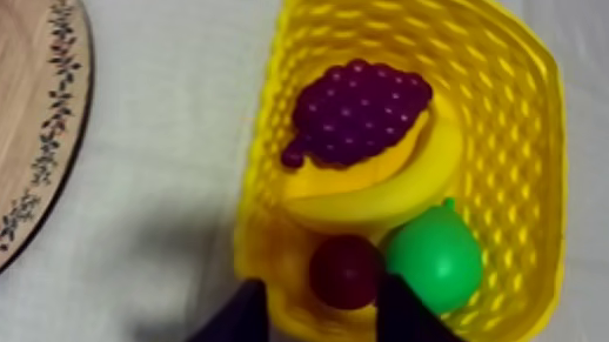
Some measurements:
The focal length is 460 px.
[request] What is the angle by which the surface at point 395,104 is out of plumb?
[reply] Around 63 deg
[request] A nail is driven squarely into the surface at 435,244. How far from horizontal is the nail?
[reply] Around 62 deg
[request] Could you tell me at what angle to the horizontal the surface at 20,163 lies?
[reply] Around 9 deg
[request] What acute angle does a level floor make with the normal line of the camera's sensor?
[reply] Around 74 deg
